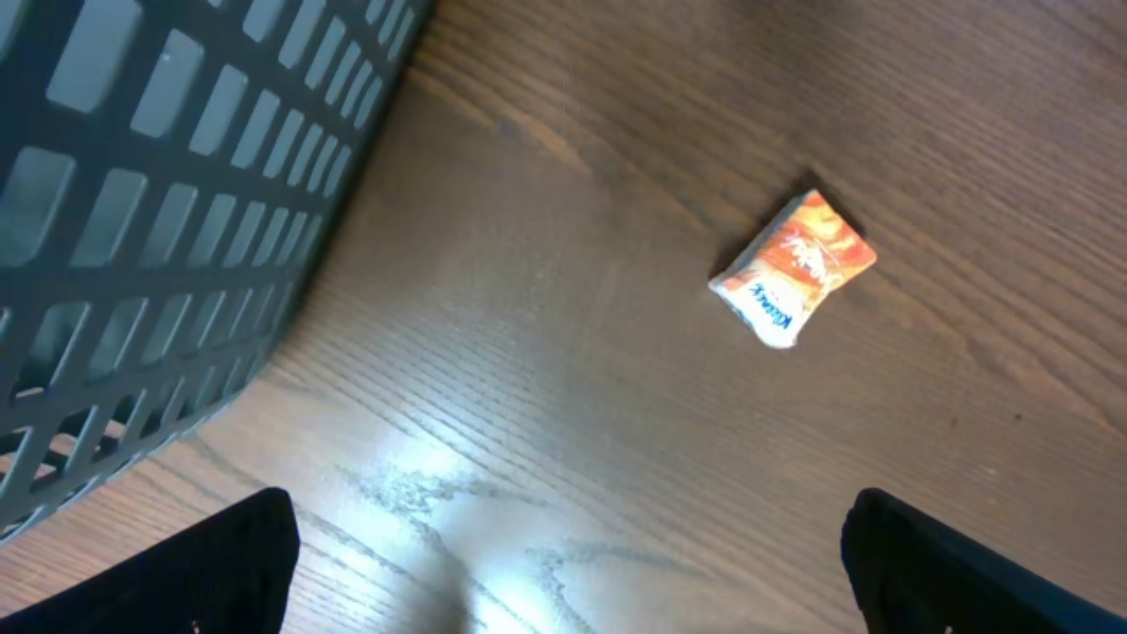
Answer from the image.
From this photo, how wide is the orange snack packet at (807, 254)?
I'd estimate 1.9 inches.
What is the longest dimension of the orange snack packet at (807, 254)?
Looks like 2.9 inches.
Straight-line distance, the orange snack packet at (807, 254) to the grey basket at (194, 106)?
Close to 10.6 inches.
